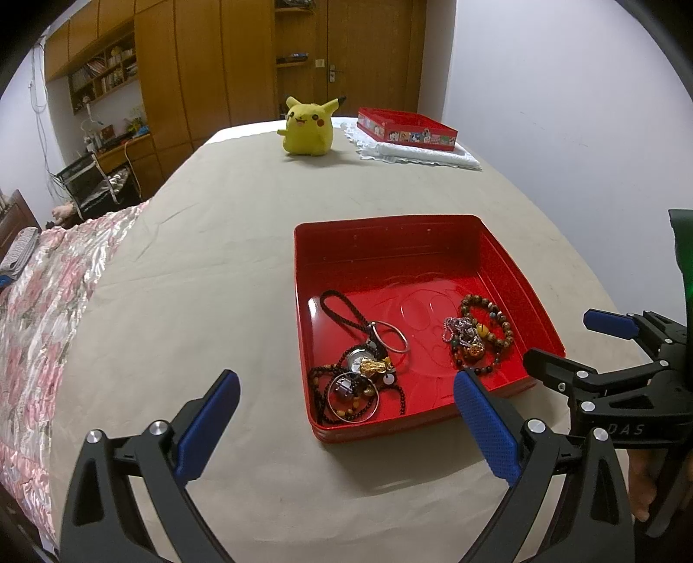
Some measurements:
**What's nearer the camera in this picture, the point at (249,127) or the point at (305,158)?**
the point at (305,158)

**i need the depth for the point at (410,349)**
0.275m

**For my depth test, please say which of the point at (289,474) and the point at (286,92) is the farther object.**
the point at (286,92)

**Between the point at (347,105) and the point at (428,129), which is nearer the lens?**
the point at (428,129)

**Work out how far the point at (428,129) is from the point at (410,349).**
0.634m

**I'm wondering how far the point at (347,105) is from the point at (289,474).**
2.775m

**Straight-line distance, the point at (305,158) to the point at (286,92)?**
1.753m

